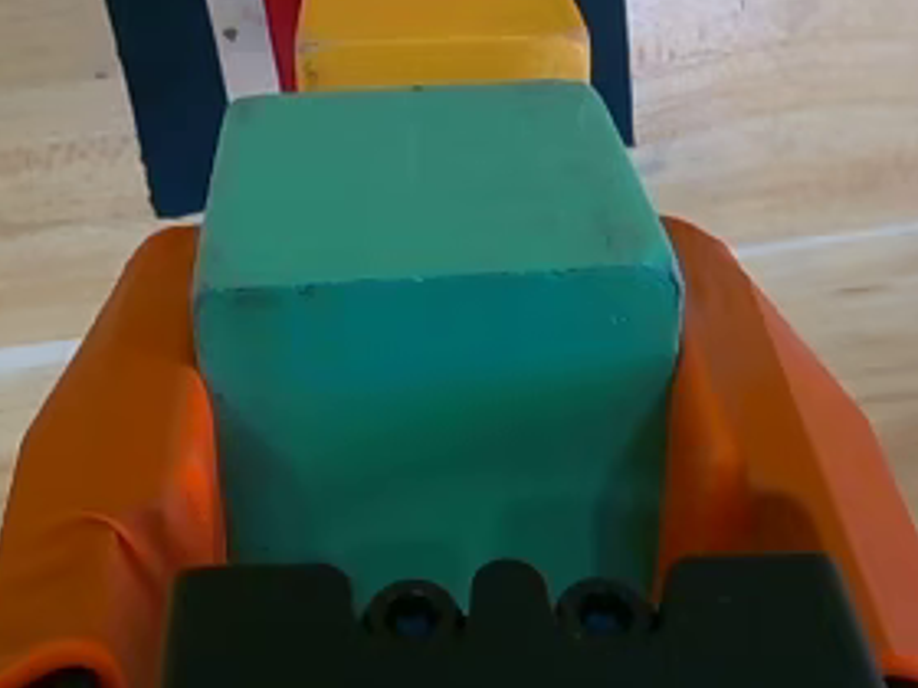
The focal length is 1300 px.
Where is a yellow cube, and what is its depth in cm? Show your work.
Position in the image: (385, 27)
Edge pixels: (298, 30), (583, 19)
Apparent size = sqrt((583 - 298)^2 + (30 - 19)^2) = 285 px
True size: about 3.8 cm
Depth = focal length * true size / apparent size = 1300 * 3.8 / 285 = 17.3 cm
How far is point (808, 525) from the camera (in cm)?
9.3
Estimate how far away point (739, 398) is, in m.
0.106
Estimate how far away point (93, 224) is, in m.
0.278
